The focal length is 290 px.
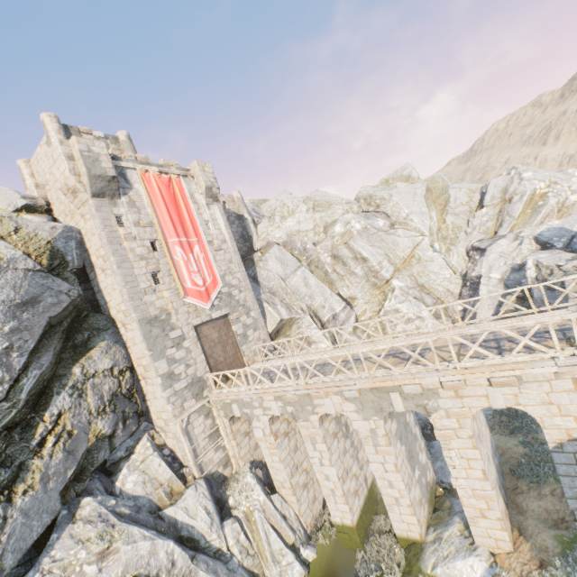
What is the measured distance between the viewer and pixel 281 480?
15.0m

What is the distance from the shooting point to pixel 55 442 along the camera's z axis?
35.9 feet

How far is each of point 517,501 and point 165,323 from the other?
17.5 metres

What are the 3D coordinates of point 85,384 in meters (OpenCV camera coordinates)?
(-9.02, 4.26, 12.80)

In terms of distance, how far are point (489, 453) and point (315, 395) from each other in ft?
23.3

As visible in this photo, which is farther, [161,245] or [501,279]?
[501,279]

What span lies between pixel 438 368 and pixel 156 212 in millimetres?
16298

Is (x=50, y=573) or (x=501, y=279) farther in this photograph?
(x=501, y=279)

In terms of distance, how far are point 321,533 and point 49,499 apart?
40.5ft

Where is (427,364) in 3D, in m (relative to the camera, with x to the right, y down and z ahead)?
(5.01, 2.74, 10.38)

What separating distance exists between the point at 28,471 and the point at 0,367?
375 cm

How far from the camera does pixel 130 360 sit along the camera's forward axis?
602 inches

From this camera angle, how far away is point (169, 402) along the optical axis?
14594 millimetres

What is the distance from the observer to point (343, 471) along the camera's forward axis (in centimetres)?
1362

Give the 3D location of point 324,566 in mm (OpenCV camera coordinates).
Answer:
(1637, 12789, 13266)

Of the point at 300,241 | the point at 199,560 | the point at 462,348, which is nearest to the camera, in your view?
the point at 462,348

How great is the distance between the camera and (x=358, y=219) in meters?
28.8

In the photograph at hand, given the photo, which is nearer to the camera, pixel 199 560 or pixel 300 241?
pixel 199 560

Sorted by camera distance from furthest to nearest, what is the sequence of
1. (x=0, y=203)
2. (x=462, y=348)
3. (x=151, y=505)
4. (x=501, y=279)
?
(x=501, y=279) → (x=0, y=203) → (x=151, y=505) → (x=462, y=348)

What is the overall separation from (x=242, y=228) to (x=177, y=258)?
11.6 metres

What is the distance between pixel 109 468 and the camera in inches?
530

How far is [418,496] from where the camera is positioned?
40.2 ft

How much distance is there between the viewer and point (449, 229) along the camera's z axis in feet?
89.7
